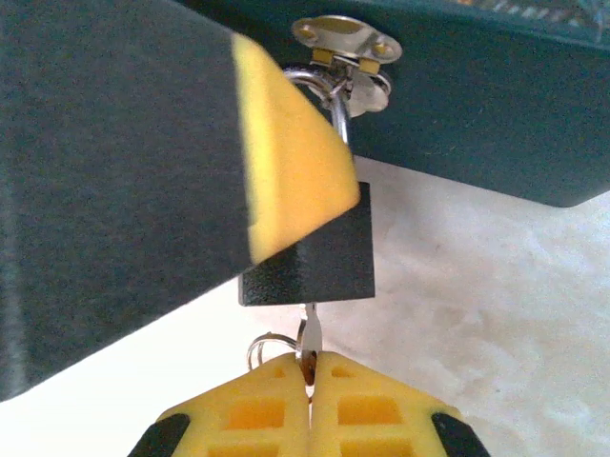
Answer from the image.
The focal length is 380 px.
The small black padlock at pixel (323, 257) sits 3 in from the camera.
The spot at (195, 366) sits 5 in from the camera.
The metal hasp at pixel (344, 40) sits 3 in from the camera.
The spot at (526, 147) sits 4 in from the camera.
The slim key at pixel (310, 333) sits 4 in from the camera.
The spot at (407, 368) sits 5 in from the camera.
